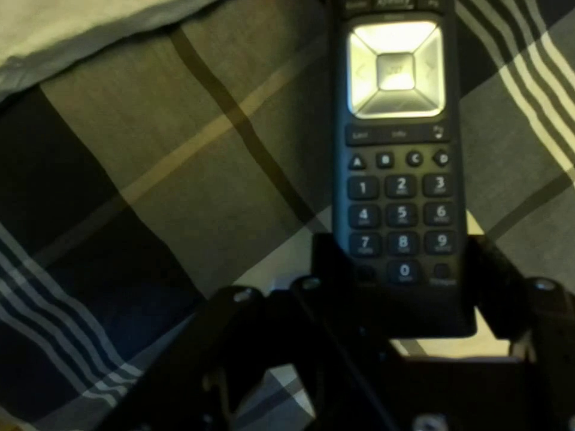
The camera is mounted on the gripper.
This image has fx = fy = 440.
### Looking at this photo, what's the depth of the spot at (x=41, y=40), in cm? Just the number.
21.8

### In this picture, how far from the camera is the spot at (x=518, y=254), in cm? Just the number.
26.5

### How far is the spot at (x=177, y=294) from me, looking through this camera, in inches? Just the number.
10.4

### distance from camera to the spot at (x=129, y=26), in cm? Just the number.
23.2

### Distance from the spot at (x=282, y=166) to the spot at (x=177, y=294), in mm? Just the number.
98

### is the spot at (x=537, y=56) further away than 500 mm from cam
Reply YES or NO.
NO

